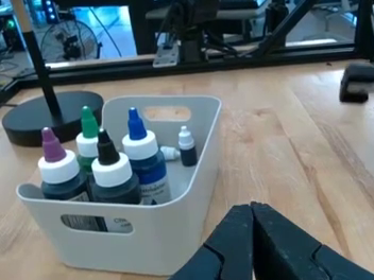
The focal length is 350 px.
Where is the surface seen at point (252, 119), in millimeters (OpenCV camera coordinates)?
(98, -31, 510)

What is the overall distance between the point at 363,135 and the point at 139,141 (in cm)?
31.2

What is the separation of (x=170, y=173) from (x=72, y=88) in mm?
401

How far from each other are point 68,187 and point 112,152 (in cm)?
4.8

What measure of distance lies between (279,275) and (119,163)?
0.194m

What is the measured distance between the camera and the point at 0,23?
412.2 centimetres

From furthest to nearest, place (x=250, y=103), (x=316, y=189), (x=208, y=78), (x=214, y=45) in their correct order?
(x=214, y=45)
(x=208, y=78)
(x=250, y=103)
(x=316, y=189)

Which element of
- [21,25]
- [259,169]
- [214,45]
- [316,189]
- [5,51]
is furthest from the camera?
[5,51]

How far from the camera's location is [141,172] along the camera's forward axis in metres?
0.279

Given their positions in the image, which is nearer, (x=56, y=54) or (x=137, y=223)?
(x=137, y=223)

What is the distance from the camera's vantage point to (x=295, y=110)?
51.9 centimetres

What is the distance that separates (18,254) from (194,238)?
0.170 meters

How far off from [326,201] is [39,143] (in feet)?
1.281

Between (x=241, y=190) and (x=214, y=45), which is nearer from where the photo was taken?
(x=241, y=190)

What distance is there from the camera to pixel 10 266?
31.3 cm

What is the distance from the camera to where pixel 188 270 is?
0.064 m

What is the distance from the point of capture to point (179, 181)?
1.269 feet

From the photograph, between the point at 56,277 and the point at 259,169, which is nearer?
the point at 56,277

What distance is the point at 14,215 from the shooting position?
1.237 feet

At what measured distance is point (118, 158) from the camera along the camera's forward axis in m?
0.253

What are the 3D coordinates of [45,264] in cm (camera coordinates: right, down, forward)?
(-12.5, 11.1, 31.0)

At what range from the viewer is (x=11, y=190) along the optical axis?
0.419m

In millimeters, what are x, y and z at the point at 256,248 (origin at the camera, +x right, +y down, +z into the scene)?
(18, 28, 88)
